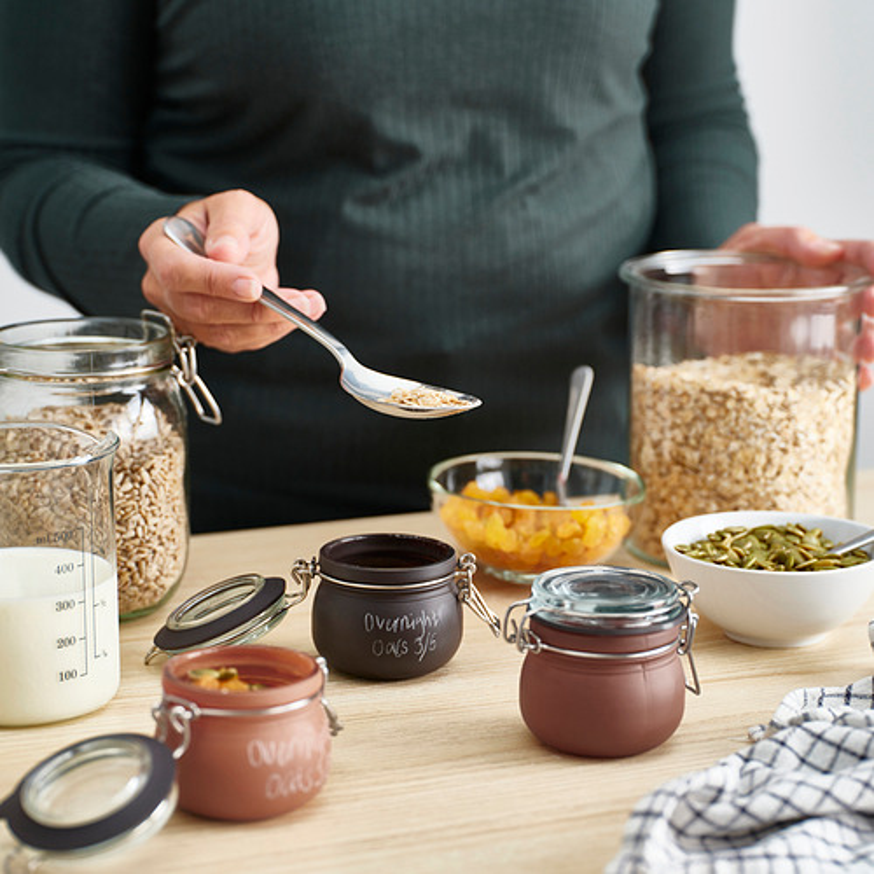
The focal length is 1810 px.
Quick question, how long is the black jar with lid at <352, 607>?
=> 0.155 m
Quick question, how long is the glass bowl of diced mango at <534, 511>?
=> 0.115 m
Quick question, how long is the glass jar lid at <609, 598>?
=> 0.071 m
Quick question, how long is the large glass jar of oats at <740, 387>?
=> 0.191 m
How wide is the small jar with clear lid at <603, 659> from the gripper's point of view?
=> 0.085 m
For a 0.03 m opening, is the black jar with lid at <352, 607> narrow enough?
=> nope
The small jar with clear lid at <603, 659> is how far from the camera?
=> 0.810 m
Between the glass jar lid at <609, 598> and the large glass jar of oats at <740, 387>, which is at greater depth?
=> the large glass jar of oats
